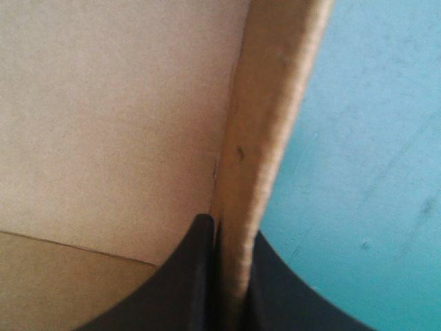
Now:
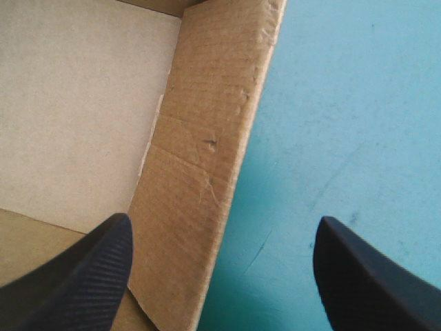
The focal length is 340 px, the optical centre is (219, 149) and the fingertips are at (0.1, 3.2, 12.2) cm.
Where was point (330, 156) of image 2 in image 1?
[399, 120]
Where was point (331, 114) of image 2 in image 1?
[404, 56]
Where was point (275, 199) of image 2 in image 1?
[315, 186]
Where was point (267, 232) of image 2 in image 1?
[303, 230]
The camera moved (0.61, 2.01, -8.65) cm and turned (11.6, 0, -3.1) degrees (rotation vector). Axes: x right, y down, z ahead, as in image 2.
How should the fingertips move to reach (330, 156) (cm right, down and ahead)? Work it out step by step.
Same point in image 1: (399, 120)
Lens distortion: small
Without the rotation = (399, 120) rotated by (-11.6, 0, 3.1) degrees = (400, 199)
Shift in x = 400 − 330 = 70 px
Pixels from centre = 400 − 219 = 181 px
Depth = (focal length × move right − pixels from centre × move ahead) ÷ shift = (340 × 0.61 − 181 × (-8.65)) ÷ 70 = (207.4 − (-1565.65)) ÷ 70 = 1773.05 ÷ 70 = 25.3 cm
Right of the camera = (x − centre x) × depth ÷ focal length = (330 − 219) × 25.3 ÷ 340 = 8.3 cm
Down from the camera = (y − centre y) × depth ÷ focal length = (156 − 149) × 25.3 ÷ 340 = 0.5 cm
From the fingertips = (right, down, depth) − fingertips = (8.3, 0.5, 25.3) − (0.1, 3.2, 12.2) = (8.2, -2.7, 13.1) cm
Would the fingertips close on that exact spot? no
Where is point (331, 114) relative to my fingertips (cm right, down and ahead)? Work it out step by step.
Same point in image 1: (404, 56)
Lens distortion: small
Without the rotation = (404, 56) rotated by (-11.6, 0, 3.1) degrees = (401, 137)
Shift in x = 401 − 331 = 70 px
Pixels from centre = 401 − 219 = 182 px
Depth = (focal length × move right − pixels from centre × move ahead) ÷ shift = (340 × 0.61 − 182 × (-8.65)) ÷ 70 = (207.4 − (-1574.3)) ÷ 70 = 1781.7 ÷ 70 = 25.5 cm
Right of the camera = (x − centre x) × depth ÷ focal length = (331 − 219) × 25.5 ÷ 340 = 8.4 cm
Down from the camera = (y − centre y) × depth ÷ focal length = (114 − 149) × 25.5 ÷ 340 = -2.6 cm
From the fingertips = (right, down, depth) − fingertips = (8.4, -2.6, 25.5) − (0.1, 3.2, 12.2) = (8.3, -5.8, 13.3) cm
Would the fingertips close on that exact spot? no
